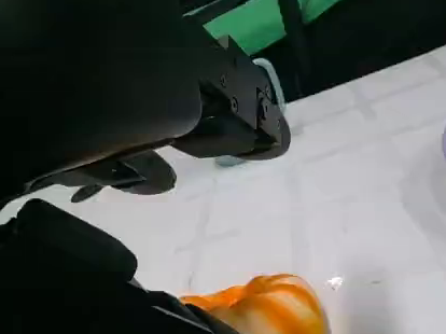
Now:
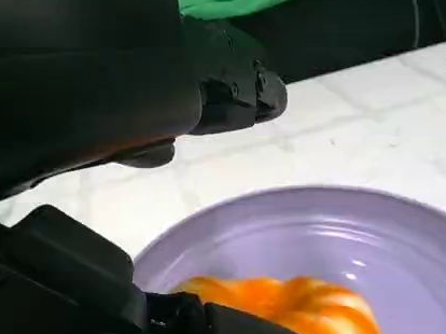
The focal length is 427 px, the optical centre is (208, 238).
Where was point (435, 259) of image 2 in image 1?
out of view
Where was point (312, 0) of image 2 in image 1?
out of view
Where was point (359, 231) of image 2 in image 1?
out of view
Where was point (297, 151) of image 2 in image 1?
out of view
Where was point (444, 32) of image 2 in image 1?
out of view
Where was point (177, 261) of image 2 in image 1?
out of view
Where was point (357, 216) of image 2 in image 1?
out of view
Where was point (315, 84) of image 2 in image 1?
out of view
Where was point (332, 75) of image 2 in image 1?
out of view
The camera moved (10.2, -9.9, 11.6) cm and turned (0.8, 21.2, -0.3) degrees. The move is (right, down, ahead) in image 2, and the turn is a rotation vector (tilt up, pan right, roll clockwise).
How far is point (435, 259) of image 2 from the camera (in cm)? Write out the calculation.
In image 1: out of view, so can't triangulate
Estimated depth ≈ 22.5 cm
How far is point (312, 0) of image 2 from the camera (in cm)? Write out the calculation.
In image 1: out of view, so can't triangulate
Estimated depth ≈ 45.1 cm
